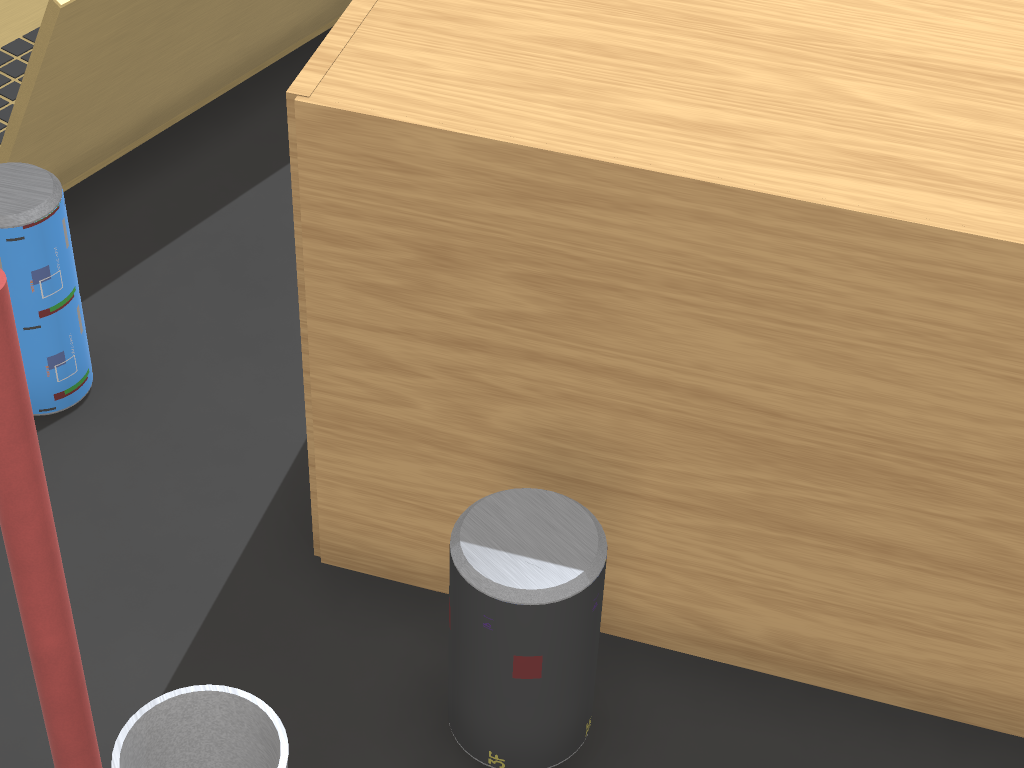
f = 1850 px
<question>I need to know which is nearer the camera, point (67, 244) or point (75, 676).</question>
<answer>point (75, 676)</answer>
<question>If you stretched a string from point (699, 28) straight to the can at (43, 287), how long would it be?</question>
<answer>36.5 cm</answer>
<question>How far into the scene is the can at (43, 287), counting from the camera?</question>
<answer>93.7 cm</answer>
